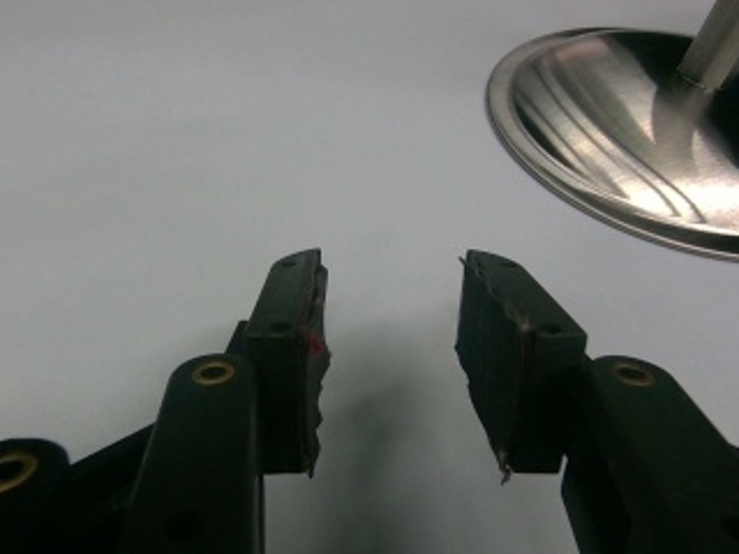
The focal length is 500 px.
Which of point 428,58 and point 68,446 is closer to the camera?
point 68,446

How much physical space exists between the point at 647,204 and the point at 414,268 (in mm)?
81

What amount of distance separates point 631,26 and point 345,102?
16.1 cm

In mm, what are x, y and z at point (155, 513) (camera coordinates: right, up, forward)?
(-19, -21, 43)

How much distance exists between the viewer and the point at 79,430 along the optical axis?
114 mm

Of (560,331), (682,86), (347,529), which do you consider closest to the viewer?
(560,331)

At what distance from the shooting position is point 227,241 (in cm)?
15.3

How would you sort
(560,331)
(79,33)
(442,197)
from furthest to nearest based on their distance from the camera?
(79,33) → (442,197) → (560,331)

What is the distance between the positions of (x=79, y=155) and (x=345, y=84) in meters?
0.108

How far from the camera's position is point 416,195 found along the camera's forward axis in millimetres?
170

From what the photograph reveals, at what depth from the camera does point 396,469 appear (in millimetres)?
113

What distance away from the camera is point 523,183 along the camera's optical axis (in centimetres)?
17.6

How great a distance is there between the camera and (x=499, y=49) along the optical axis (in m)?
0.234

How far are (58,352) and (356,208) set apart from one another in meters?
0.095

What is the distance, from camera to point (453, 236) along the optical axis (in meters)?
0.159

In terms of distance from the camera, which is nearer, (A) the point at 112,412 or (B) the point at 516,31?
(A) the point at 112,412

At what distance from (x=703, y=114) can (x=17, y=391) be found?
24.0cm

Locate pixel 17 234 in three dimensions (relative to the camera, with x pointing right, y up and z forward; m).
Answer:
(-0.110, 0.013, 0.150)

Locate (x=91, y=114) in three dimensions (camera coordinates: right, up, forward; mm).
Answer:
(-109, 64, 191)

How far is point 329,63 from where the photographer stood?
221 millimetres

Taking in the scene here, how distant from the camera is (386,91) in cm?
20.9

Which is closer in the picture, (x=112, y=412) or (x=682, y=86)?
(x=112, y=412)

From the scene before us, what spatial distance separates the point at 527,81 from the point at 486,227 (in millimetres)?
82
